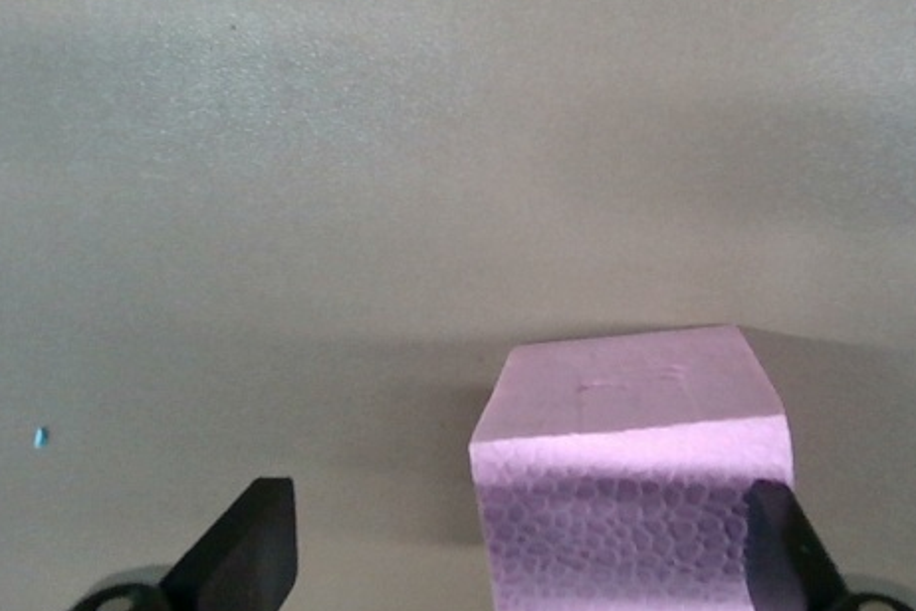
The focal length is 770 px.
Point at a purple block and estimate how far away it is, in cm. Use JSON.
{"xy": [619, 447], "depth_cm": 14.2}
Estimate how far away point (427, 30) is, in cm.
19.5
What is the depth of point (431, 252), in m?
0.204
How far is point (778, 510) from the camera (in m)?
0.136
